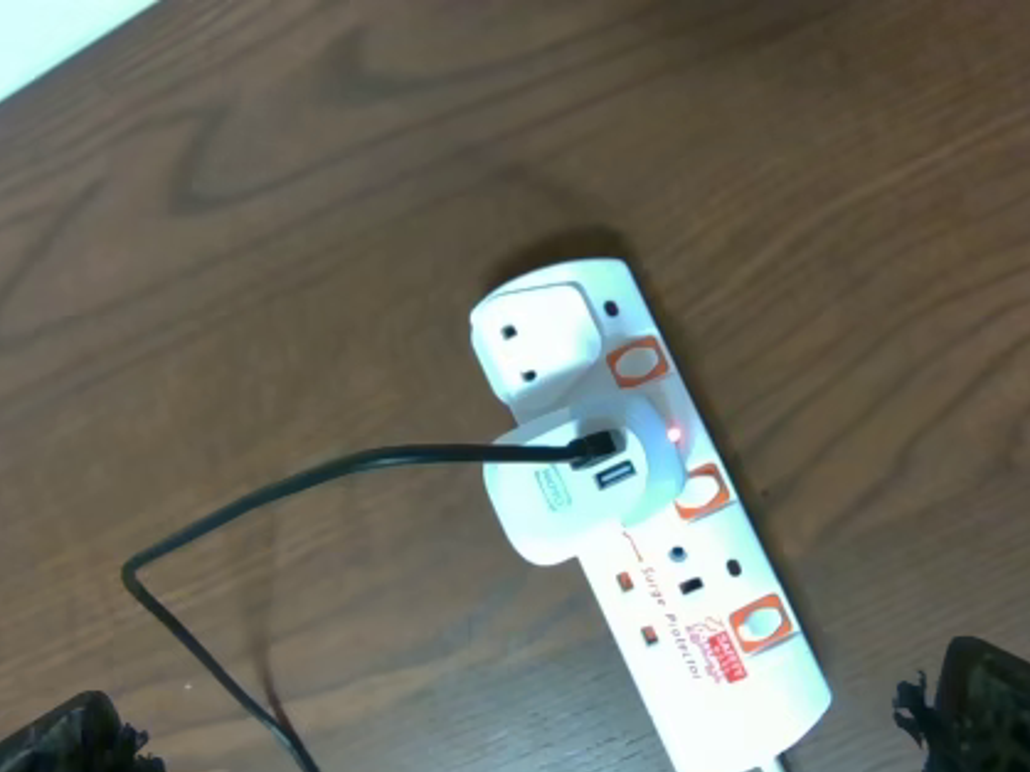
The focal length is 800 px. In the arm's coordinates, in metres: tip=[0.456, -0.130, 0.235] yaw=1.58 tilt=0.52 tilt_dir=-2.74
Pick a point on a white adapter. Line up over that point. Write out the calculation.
White adapter: pixel (636, 514)
Where the gripper would land: (624, 561)
Error right in the image ≈ 0.006 m
Error up in the image ≈ 0.019 m
Image right, in the arm's axes = (cos(yaw), sin(yaw)) = (cos(1.58), sin(1.58)) = (-0.009, 1.000)
Image up, in the arm's axes = (-sin(yaw), cos(yaw)) = (-1.000, -0.009)
Move = error right * image right + error up * image up = 0.006 * (-0.009, 1.000) + 0.019 * (-1.000, -0.009) = (-0.019, 0.006) m
Target = tip + move = (0.456, -0.130) + (-0.019, 0.006) = (0.437, -0.124) m
Distance to move = sqrt((-0.019)^2 + 0.006^2) = 0.01992 m
Lined up before the move (within 0.02 m)? 0.01992 < 0.02, so yes
